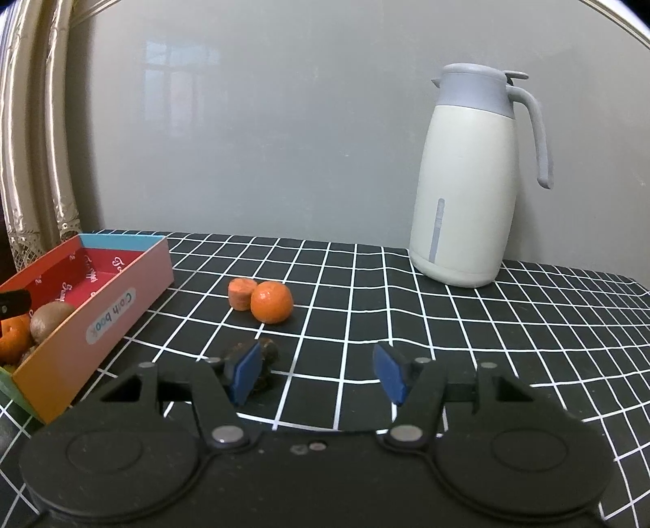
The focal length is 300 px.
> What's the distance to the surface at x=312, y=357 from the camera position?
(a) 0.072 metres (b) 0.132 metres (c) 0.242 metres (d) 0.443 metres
c
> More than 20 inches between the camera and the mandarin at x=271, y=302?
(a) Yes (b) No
b
